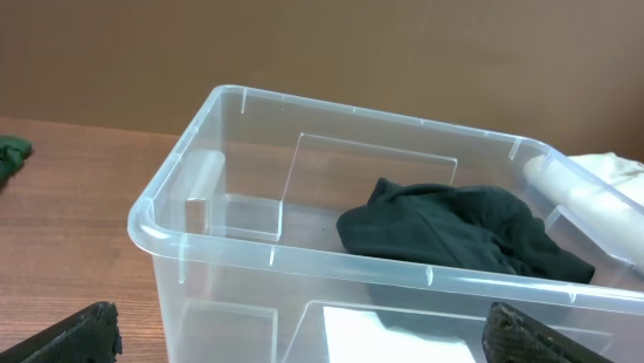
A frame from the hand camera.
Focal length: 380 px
How distant is the black garment seen at (x=455, y=226) from point (x=312, y=111)? 188 millimetres
Please tell me the depth of point (x=541, y=362) as seen from the camera. 75 millimetres
Say the depth of point (x=234, y=69). 551 millimetres
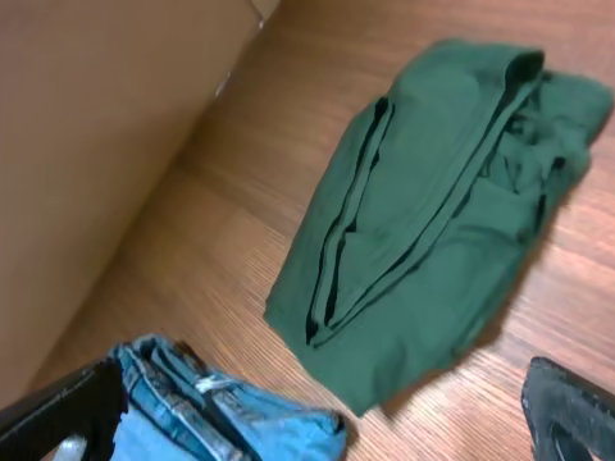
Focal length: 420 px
How distant is point (x=431, y=416) from point (x=415, y=336)? 57 millimetres
Please tell me the depth of the folded green garment seen at (x=428, y=218) as seen from the camera. 224 millimetres
Say the depth of point (x=415, y=336). 219 millimetres
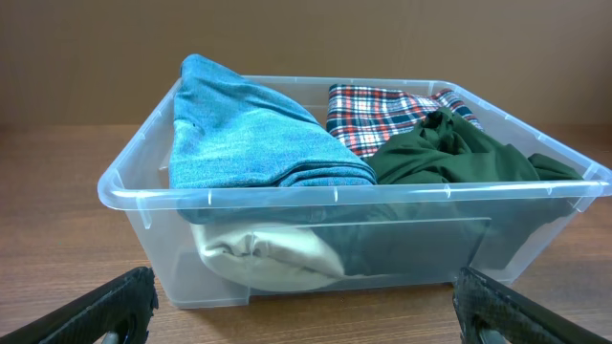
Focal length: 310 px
How distant is the container seen at (x=334, y=195) from point (x=146, y=216)? 118 millimetres
Please tell me the depth of the cream cloth seen at (x=273, y=253) as seen from the camera. 230 millimetres
Say the depth of the container seen at (x=334, y=195). 199 millimetres
